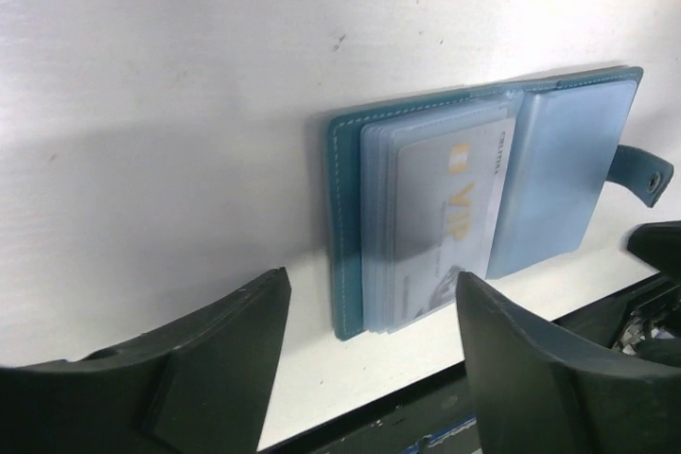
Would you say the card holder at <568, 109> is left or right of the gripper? Right, that's it.
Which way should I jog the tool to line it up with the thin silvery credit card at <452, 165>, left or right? Right, as far as I can tell.
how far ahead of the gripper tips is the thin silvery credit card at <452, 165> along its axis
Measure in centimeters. 3.2 centimeters in the pointing direction.
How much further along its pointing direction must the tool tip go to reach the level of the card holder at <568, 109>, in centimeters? 6.4 centimeters.
